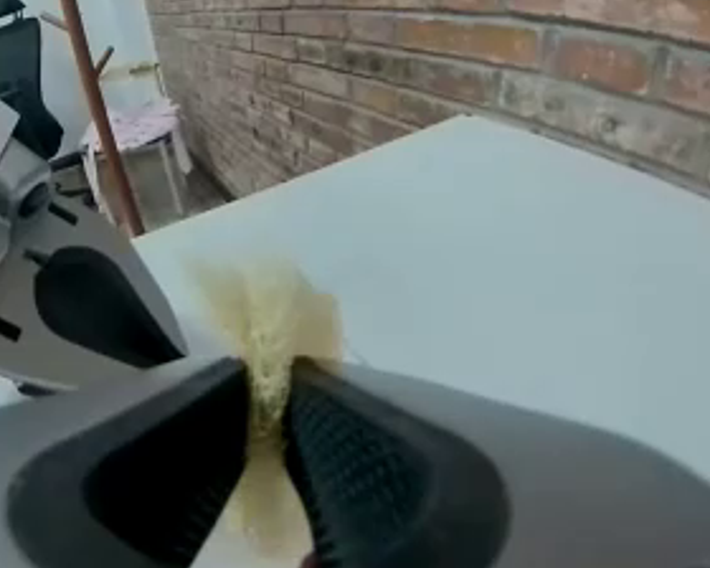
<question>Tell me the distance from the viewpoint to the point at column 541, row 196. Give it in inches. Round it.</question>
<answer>13 in from the camera.</answer>
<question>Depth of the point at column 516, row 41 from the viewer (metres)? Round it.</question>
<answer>Roughly 0.38 m.</answer>
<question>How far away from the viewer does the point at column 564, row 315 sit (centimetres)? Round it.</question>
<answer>Estimated at 24 cm.</answer>
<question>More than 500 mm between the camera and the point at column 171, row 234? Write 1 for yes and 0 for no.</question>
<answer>0</answer>
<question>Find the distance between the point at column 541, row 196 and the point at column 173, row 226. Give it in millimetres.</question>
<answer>331 mm or so.</answer>
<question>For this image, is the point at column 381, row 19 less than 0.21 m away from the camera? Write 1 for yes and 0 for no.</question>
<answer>0</answer>
